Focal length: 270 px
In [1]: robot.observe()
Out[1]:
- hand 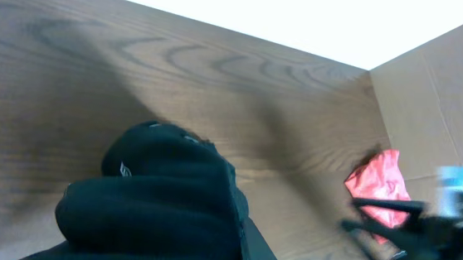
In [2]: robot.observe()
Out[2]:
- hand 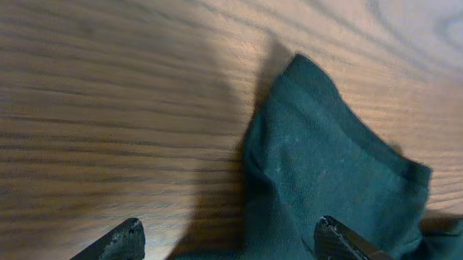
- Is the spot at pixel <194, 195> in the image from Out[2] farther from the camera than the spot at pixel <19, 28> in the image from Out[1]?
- No
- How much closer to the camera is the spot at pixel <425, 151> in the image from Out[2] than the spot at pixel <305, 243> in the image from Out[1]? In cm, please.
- 32.9 cm
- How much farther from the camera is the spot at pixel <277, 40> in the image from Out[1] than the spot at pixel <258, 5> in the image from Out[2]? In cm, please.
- 54.8 cm
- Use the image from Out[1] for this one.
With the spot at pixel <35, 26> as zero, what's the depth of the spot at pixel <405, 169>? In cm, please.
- Around 48.8 cm
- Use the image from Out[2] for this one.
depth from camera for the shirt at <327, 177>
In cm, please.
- Around 17.1 cm
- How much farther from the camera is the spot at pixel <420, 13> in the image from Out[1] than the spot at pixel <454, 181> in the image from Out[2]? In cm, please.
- 44.3 cm
